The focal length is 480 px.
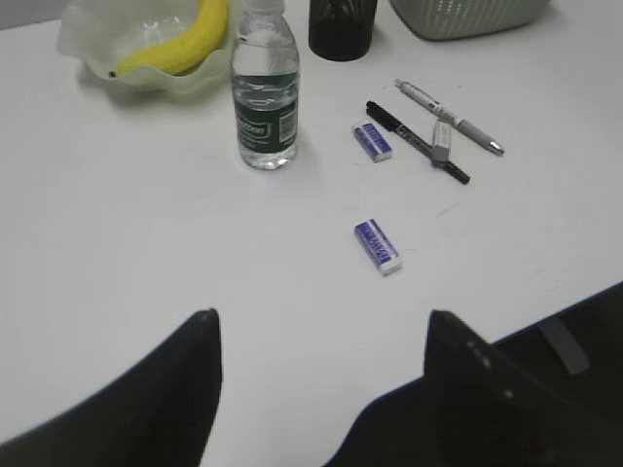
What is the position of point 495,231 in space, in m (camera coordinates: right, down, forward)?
(0.167, 0.013, 0.434)

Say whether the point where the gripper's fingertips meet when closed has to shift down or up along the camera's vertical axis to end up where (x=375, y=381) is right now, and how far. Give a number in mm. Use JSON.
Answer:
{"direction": "down", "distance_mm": 89}

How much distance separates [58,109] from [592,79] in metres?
0.597

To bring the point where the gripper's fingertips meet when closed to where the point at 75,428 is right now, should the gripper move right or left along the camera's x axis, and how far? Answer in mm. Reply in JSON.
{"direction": "left", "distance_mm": 36}

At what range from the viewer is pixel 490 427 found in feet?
0.265

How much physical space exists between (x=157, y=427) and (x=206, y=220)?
357 millimetres

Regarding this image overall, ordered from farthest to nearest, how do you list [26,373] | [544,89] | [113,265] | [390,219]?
[544,89] → [390,219] → [113,265] → [26,373]

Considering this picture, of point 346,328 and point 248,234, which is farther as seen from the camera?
point 248,234

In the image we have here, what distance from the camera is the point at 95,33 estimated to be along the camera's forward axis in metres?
0.545

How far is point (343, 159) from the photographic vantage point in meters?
0.478

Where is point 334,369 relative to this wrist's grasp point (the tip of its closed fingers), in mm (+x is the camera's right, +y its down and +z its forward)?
(15, 81, 234)

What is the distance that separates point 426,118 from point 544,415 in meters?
0.473

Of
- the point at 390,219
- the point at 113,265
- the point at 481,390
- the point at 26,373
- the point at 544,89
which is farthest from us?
the point at 544,89

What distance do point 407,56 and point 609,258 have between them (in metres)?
0.313

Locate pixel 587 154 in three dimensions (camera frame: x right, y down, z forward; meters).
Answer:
(0.283, -0.064, 0.495)

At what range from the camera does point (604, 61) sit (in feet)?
1.922

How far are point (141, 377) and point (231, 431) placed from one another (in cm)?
26.9

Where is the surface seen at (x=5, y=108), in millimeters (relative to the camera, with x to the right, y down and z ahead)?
(-318, -112, 501)

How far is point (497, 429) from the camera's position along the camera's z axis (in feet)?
0.255

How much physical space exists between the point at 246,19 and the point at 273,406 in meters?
0.281

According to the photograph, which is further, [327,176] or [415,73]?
[415,73]

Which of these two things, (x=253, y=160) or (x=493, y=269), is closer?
(x=493, y=269)

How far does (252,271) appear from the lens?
0.399 metres

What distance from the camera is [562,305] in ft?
1.293

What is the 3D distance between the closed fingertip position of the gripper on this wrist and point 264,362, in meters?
0.249

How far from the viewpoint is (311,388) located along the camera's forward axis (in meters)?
0.345

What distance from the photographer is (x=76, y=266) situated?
0.395 metres
